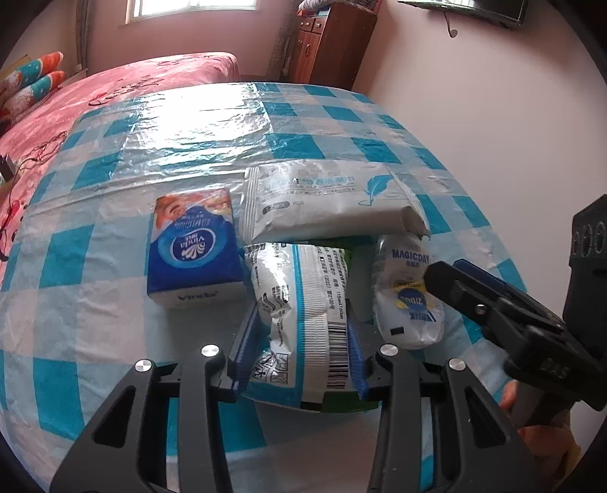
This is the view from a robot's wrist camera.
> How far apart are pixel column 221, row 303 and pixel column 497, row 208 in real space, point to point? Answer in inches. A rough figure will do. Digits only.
30
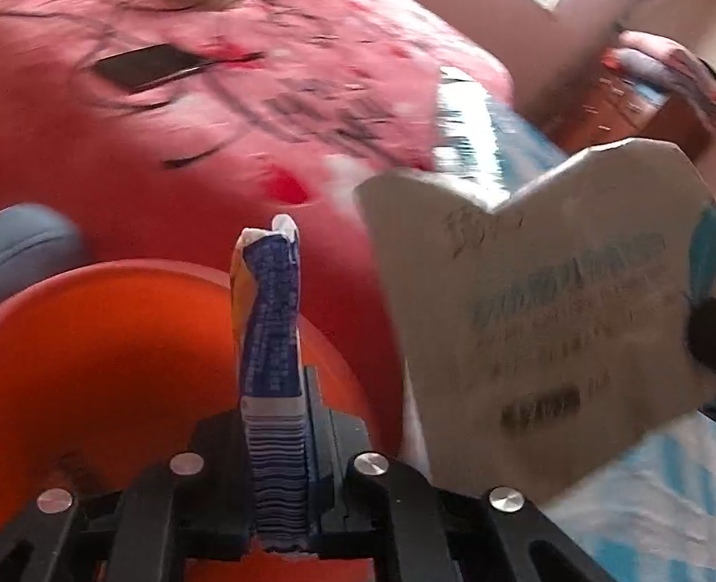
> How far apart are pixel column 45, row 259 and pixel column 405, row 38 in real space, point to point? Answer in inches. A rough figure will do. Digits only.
37
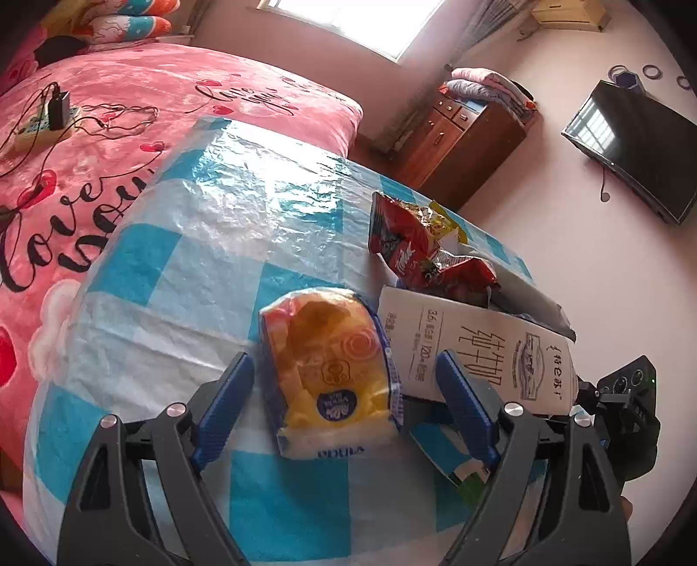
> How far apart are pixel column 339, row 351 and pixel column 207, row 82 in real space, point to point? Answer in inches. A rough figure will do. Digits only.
34
